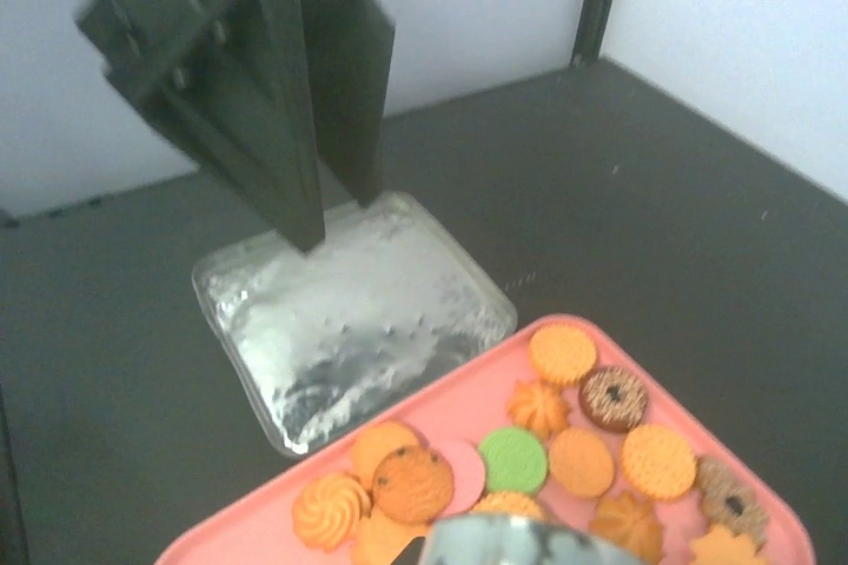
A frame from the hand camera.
<question>If the pink tray seen at (244, 536) were slid straight up to the top edge of the photo, would it still be in the left half?</question>
<answer>yes</answer>
<question>If the pink tray seen at (244, 536) were knocked straight sideways toward the farther of the photo's left and right edges, which edge would it head for, right or left?</question>
<answer>right</answer>
